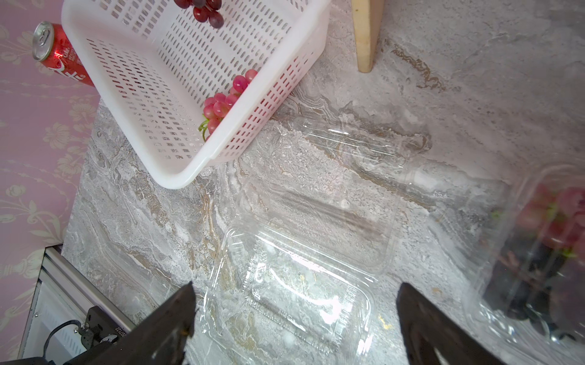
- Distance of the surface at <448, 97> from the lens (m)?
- Maybe 0.215 m.
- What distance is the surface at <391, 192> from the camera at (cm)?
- 22.9 cm.
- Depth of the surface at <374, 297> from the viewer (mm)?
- Approximately 229 mm.
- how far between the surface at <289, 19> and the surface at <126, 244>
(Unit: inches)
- Close to 17.5 in.
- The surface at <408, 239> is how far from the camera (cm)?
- Maybe 22.1 cm.
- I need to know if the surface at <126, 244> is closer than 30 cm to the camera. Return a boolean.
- False
